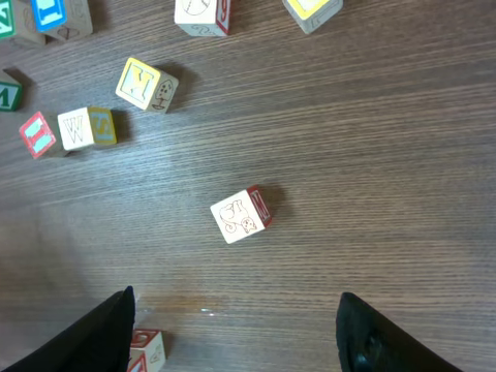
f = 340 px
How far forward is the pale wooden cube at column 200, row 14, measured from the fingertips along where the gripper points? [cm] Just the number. 18.2
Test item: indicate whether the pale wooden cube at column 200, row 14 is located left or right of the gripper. left
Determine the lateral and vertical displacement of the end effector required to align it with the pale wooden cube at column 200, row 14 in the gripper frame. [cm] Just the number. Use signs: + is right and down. [-2.5, -8.2]
